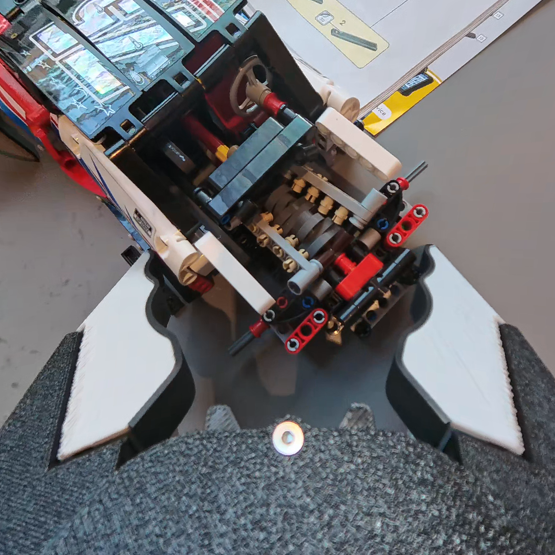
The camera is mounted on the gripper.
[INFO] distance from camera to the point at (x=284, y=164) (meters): 0.104
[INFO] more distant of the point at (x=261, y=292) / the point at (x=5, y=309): point at (x=5, y=309)
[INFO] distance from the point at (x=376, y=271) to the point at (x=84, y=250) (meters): 0.166
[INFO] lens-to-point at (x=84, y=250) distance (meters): 0.165
